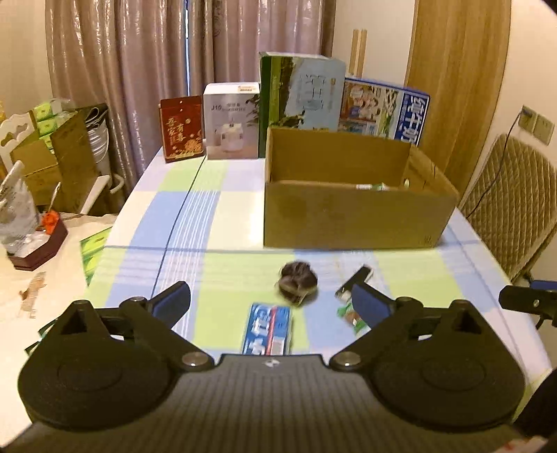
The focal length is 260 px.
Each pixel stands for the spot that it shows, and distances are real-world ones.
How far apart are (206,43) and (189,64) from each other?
15.5 centimetres

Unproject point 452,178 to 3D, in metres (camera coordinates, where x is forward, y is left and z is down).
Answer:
(0.917, -0.778, -0.184)

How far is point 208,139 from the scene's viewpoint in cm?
61.7

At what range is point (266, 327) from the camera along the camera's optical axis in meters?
0.289

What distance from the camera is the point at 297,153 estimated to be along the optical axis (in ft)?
1.782

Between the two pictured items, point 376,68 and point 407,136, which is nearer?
point 407,136

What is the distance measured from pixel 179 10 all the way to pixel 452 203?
4.954 ft

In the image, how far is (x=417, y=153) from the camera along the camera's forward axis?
49.0 cm

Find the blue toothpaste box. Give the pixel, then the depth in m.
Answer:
(267,329), 0.288 m

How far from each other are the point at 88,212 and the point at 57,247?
31.6 cm

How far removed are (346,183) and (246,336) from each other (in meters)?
0.435

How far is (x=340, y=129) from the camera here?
67.1 cm

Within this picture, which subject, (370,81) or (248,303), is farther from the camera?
(370,81)

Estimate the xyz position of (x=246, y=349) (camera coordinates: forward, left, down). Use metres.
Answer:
(0.266, 0.028, 0.143)

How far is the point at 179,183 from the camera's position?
57.0 centimetres

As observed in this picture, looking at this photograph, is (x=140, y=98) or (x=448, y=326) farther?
(x=140, y=98)

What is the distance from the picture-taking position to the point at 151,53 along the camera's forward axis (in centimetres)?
115.1

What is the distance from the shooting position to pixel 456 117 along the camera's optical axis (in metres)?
0.731
